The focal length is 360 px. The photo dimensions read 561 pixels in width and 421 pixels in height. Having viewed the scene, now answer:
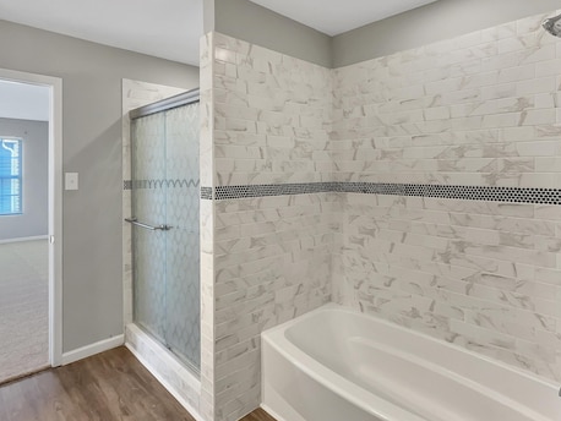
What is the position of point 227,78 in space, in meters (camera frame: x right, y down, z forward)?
(-0.29, -0.71, 1.97)

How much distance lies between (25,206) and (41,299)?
4.07m

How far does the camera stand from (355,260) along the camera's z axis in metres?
2.59

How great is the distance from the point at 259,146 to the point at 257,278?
787mm

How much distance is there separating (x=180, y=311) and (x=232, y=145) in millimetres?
1218

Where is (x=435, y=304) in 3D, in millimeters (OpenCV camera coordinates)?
(908, 554, 2186)

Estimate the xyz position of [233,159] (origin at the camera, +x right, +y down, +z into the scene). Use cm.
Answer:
(-26, -28, 201)

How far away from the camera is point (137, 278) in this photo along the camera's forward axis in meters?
2.93

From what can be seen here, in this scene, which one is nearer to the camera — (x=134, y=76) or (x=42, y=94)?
(x=134, y=76)

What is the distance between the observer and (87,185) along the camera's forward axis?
2682 mm

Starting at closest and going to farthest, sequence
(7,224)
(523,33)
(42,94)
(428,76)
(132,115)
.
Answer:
(523,33) < (428,76) < (132,115) < (42,94) < (7,224)

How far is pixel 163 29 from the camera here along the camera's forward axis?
2.48m

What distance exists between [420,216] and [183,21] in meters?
1.94

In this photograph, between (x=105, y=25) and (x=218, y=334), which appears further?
(x=105, y=25)

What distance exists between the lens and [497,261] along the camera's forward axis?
194 centimetres

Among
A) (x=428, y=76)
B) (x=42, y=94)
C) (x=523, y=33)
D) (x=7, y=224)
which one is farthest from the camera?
(x=7, y=224)

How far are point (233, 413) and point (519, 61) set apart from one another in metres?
2.38

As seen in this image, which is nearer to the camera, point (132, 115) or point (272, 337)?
point (272, 337)

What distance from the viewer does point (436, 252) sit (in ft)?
7.13

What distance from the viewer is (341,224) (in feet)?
8.76

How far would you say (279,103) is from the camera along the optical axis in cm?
226

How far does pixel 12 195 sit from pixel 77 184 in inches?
220

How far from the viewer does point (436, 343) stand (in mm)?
2162
